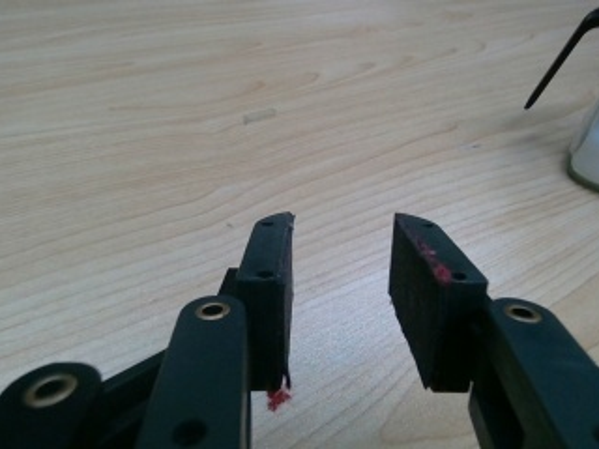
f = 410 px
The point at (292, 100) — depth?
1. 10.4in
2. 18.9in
1
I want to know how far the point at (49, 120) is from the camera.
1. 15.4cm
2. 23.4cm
2
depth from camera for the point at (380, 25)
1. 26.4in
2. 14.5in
2
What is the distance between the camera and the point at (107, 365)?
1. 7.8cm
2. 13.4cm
2
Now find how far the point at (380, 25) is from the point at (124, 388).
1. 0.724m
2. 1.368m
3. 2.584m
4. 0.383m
4
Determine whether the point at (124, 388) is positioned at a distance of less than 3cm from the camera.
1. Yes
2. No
2
